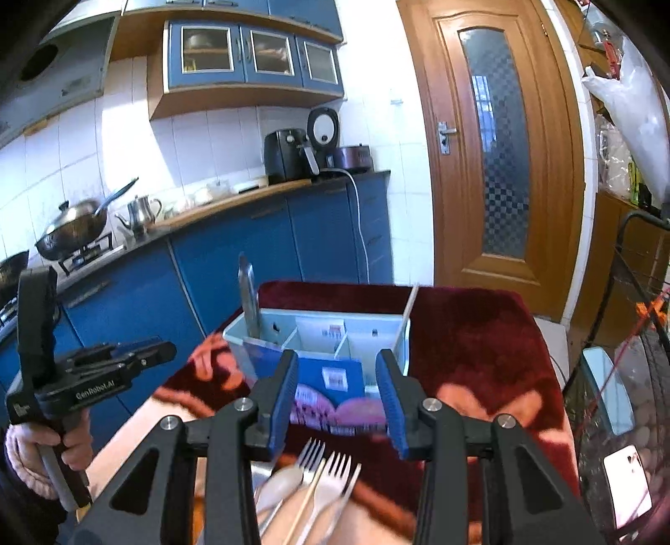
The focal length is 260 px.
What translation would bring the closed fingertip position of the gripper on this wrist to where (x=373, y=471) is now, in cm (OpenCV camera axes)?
(3.5, 13.6, 7.1)

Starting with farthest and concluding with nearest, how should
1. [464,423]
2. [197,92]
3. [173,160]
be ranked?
[173,160] → [197,92] → [464,423]

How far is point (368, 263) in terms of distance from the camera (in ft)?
4.721

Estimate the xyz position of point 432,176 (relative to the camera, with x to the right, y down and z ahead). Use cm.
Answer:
(52.3, -61.7, 121.6)

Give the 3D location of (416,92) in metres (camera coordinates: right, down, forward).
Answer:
(0.436, -1.074, 1.029)

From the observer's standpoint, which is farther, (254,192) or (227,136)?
(227,136)

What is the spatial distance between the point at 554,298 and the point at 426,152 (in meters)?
1.073

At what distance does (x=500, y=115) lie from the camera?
82.7 centimetres

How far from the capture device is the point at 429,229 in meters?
1.414

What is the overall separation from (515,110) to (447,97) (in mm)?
362

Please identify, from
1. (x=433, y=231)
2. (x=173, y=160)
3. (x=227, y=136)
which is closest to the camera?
(x=173, y=160)

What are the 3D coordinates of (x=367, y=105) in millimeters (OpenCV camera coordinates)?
(192, -1106, 1234)

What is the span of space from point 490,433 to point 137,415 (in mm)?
444

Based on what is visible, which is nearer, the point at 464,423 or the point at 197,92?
the point at 464,423

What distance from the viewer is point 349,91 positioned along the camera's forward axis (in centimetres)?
123.9

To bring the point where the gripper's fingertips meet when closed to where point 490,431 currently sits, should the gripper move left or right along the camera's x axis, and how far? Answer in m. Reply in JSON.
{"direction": "right", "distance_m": 0.052}

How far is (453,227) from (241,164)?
120.9 cm

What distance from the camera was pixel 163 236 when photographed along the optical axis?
0.570m

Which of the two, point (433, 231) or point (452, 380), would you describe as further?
point (433, 231)

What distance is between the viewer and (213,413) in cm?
28.3

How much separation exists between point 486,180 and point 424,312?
105.9cm

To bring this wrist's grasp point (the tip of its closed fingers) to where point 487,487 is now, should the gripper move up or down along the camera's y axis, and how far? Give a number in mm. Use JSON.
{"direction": "down", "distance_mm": 23}

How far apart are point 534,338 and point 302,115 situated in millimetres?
1735

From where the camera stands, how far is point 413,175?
4.310 ft

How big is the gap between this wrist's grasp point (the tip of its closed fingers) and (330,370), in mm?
79

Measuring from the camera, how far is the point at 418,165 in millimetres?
1261

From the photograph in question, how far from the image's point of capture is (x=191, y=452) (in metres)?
0.063
